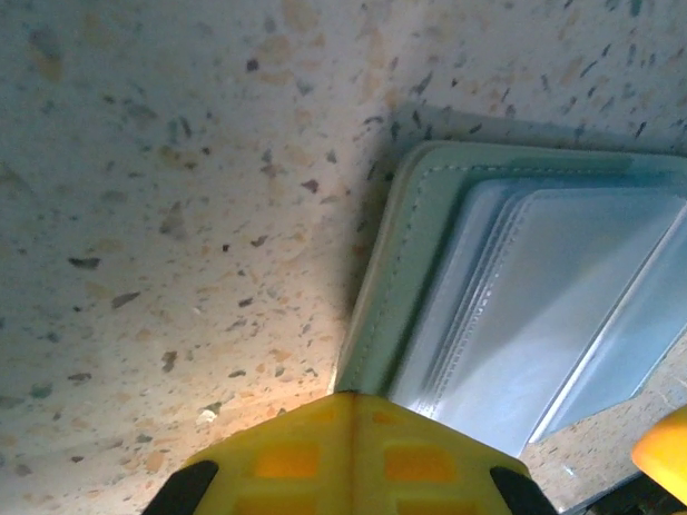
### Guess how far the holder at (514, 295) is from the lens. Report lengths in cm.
Roughly 8.9 cm.

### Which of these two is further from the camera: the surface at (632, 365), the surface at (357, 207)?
The surface at (632, 365) sits farther back.

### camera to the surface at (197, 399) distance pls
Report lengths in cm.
It's roughly 7.6 cm from the lens.

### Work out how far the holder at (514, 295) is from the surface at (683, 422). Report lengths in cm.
Best guess: 4.7 cm.

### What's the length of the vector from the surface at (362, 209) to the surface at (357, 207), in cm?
approx 0.1 cm

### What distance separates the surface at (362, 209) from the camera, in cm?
The surface at (362, 209) sits about 7.0 cm away.

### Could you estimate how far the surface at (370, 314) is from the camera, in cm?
The surface at (370, 314) sits about 7.8 cm away.

